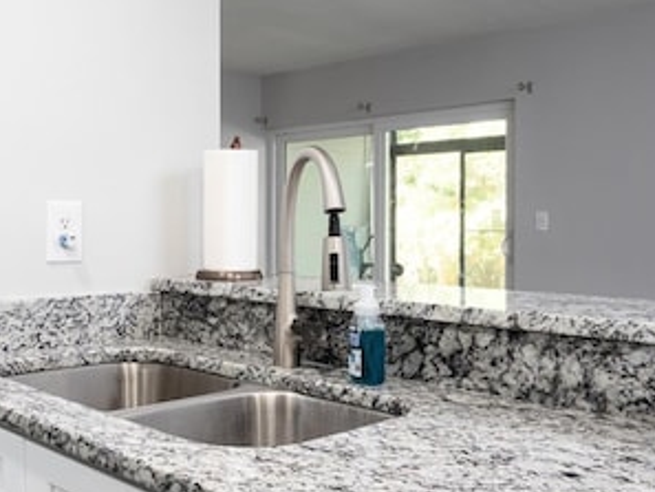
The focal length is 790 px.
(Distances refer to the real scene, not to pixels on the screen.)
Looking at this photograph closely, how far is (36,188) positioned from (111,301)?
31cm

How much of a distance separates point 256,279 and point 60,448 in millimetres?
819

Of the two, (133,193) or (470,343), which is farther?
(133,193)

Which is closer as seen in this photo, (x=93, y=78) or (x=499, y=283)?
(x=93, y=78)

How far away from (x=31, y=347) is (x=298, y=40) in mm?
4365

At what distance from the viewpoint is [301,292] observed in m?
1.57

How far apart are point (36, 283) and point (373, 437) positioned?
924 millimetres

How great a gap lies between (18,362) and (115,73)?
2.26ft

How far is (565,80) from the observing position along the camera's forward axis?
17.5ft

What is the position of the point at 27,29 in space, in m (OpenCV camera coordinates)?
(-0.63, -0.46, 1.60)

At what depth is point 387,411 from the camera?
125cm

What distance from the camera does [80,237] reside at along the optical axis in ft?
5.57

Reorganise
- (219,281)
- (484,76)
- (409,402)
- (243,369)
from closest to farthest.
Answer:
(409,402)
(243,369)
(219,281)
(484,76)

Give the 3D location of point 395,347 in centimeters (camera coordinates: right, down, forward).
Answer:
(12, 18, 143)

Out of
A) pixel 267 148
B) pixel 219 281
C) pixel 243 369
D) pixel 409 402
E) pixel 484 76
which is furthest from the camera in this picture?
pixel 267 148

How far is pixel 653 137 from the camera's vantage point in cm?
501

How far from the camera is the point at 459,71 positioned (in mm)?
5802

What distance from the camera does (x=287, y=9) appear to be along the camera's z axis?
4750 mm

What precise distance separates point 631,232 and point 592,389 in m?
4.14

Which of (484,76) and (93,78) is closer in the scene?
(93,78)

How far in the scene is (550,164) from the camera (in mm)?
5431

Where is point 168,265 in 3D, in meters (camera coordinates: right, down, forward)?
(-0.39, 0.05, 1.89)

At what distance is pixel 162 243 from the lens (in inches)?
73.8
